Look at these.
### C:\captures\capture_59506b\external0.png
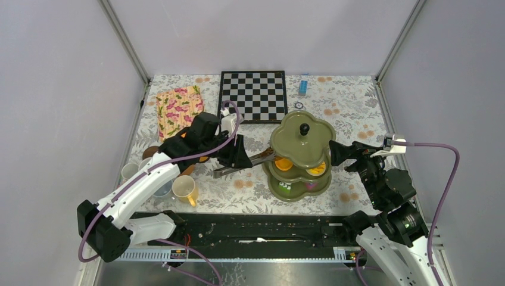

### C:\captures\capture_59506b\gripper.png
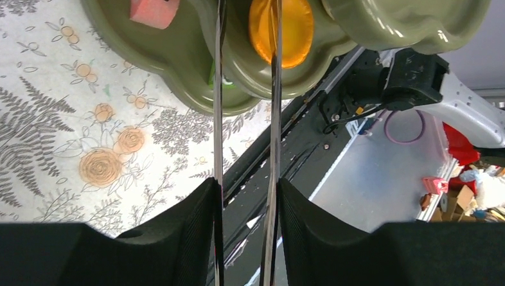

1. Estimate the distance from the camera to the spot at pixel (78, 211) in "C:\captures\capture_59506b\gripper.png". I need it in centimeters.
About 27.7 centimetres.
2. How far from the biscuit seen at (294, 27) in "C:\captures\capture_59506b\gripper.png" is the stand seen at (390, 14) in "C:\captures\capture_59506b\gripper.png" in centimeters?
About 10.4 centimetres.
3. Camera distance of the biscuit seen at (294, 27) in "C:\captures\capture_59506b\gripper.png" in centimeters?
About 22.4 centimetres.
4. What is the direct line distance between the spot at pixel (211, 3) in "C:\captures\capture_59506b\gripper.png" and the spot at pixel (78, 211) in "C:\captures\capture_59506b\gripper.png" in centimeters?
About 23.9 centimetres.
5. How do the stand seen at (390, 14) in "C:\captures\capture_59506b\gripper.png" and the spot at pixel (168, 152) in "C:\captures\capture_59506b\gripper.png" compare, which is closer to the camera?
The stand seen at (390, 14) in "C:\captures\capture_59506b\gripper.png".
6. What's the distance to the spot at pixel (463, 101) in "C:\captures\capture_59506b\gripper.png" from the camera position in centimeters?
About 43.0 centimetres.
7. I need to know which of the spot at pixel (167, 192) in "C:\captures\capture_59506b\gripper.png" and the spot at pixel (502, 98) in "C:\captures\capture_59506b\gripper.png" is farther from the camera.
The spot at pixel (502, 98) in "C:\captures\capture_59506b\gripper.png".
